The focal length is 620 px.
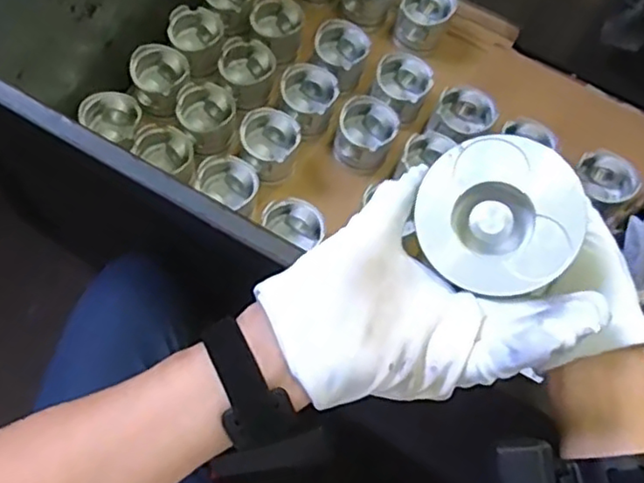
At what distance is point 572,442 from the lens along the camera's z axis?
0.377 metres

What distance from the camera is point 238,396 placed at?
0.312m

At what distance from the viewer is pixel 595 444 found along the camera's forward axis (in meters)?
0.368

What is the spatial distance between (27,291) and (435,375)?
106.0cm

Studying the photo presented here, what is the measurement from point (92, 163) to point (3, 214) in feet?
0.646

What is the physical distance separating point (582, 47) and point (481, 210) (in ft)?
3.947

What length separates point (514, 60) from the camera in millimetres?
1140

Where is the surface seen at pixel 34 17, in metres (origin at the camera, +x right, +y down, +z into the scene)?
(-0.365, -0.284, 0.754)

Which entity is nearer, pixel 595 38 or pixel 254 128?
pixel 254 128

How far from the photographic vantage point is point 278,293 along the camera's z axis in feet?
1.084

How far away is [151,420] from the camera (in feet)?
1.008

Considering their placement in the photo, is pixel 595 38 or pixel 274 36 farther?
pixel 595 38

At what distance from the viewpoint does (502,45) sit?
3.743 ft

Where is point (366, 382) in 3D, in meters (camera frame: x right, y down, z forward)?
(0.022, 0.072, 0.322)

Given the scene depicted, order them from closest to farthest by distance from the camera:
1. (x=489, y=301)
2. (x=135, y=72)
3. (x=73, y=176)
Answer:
(x=489, y=301) < (x=135, y=72) < (x=73, y=176)

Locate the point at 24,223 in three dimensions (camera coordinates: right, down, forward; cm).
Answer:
(-54.9, -3.4, 110.5)

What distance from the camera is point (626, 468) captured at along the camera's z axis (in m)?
0.348

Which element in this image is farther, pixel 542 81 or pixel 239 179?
pixel 542 81

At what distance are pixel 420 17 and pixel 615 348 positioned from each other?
0.841m

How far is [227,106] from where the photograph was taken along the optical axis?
982 mm

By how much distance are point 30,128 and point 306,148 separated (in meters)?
0.466

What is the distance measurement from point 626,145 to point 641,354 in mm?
861

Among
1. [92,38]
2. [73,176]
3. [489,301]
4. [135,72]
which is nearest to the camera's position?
[489,301]
